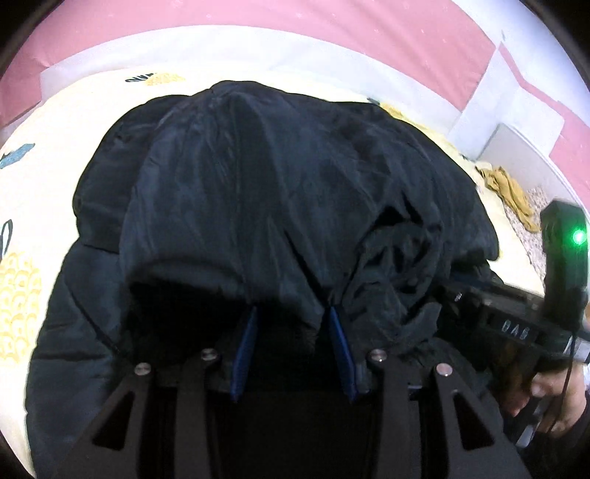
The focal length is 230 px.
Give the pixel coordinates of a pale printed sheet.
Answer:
[33,192]

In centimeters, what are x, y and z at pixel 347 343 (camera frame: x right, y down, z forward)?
(2.1, 3.4, 7.9)

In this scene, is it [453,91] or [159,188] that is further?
[453,91]

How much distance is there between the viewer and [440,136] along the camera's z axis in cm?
72.9

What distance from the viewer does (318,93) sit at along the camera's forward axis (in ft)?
1.684

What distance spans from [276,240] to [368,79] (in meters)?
0.765

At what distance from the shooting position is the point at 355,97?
0.580 meters

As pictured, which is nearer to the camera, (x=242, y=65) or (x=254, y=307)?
(x=254, y=307)

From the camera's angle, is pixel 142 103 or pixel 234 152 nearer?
pixel 234 152

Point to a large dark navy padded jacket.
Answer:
(258, 192)

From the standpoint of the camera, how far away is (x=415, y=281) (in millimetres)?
133

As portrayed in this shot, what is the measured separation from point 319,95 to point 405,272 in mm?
573

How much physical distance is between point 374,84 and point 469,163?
0.555 metres

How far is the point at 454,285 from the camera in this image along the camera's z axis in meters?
0.136

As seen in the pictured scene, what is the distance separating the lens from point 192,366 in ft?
0.210

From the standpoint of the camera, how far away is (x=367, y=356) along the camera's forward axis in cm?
7.0

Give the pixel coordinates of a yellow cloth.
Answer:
[513, 192]

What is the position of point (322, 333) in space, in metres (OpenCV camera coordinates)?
(0.017, 0.041, 0.111)

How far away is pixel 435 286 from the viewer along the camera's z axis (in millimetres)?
147

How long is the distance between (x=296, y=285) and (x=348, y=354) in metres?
0.043
